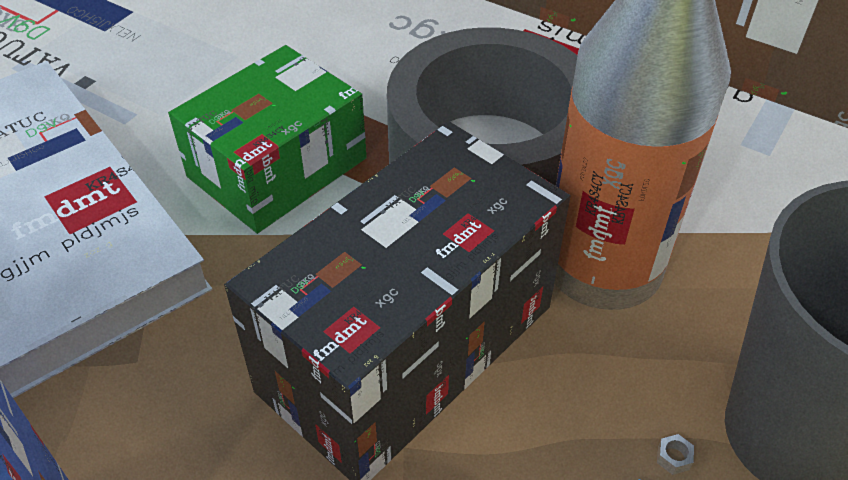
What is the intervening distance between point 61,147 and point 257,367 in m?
0.18

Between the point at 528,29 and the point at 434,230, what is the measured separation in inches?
10.09

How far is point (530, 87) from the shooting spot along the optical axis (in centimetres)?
46.0

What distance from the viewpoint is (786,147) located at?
0.47 m

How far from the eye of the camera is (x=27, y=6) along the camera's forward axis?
1.823 feet

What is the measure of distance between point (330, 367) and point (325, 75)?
197 millimetres

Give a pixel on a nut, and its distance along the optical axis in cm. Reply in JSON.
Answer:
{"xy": [680, 446], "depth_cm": 34.7}

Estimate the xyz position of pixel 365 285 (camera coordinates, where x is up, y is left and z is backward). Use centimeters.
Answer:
(-1.6, 2.1, -31.0)

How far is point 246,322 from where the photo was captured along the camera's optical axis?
31.8 centimetres

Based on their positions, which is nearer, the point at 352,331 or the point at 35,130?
the point at 352,331

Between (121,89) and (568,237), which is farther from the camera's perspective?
(121,89)

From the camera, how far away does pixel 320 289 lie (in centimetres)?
30.8

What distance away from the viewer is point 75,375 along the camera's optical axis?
0.37 metres

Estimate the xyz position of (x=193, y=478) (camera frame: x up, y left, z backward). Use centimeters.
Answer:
(-9.4, 9.1, -34.2)

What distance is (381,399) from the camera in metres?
0.31

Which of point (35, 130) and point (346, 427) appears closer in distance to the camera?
point (346, 427)

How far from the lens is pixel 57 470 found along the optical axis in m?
0.32

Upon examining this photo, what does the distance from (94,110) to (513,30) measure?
23.8 centimetres
